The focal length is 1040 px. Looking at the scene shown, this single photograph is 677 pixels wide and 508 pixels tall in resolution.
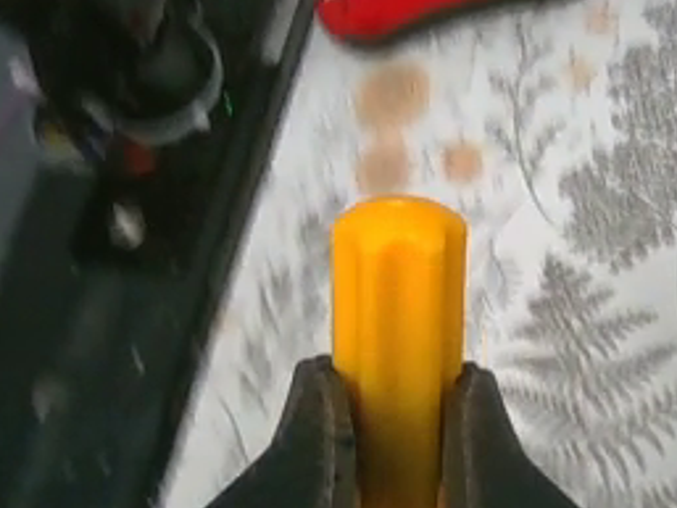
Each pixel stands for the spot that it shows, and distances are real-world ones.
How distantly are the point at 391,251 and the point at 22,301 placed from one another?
17.69 inches

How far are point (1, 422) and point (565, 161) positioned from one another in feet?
0.97

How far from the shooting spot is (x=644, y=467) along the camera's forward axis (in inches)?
15.26

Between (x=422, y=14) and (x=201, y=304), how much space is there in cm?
17.3

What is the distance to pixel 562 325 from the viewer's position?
1.388 ft

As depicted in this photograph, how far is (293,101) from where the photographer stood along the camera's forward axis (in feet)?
1.72

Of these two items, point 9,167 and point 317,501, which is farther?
point 9,167

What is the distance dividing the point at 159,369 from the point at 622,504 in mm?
221

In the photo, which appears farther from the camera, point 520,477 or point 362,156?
point 362,156

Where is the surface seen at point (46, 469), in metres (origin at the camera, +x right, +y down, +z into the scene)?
(-0.135, 0.100, 0.492)

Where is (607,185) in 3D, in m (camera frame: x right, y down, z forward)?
(0.116, -0.030, 0.440)

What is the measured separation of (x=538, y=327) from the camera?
1.400 ft

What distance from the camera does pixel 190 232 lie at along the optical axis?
19.93 inches

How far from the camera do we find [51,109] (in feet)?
1.62

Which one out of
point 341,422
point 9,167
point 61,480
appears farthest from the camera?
point 9,167

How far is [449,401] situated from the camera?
127mm

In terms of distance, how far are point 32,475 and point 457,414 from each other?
413 mm

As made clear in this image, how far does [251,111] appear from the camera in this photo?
524mm

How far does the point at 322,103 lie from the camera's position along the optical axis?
517mm

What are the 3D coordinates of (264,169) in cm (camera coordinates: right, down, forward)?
(-3.6, -4.2, 51.7)

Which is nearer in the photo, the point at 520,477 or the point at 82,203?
the point at 520,477

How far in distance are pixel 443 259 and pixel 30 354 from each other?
0.43m

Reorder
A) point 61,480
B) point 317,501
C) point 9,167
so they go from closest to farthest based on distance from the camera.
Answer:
point 317,501, point 61,480, point 9,167
